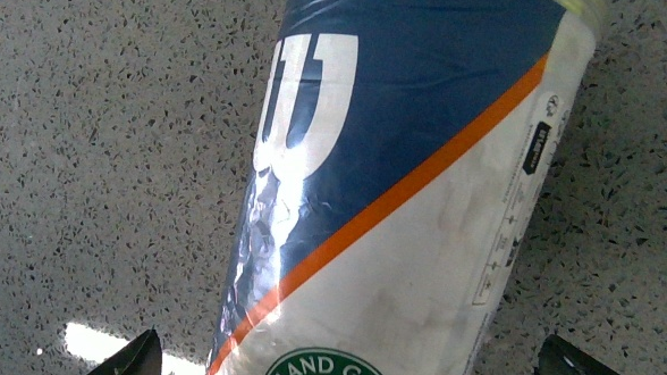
### which way to nudge the arm for the can, left or right
right

### Camera frame question: should the TCP go up or down to point at the can?
up

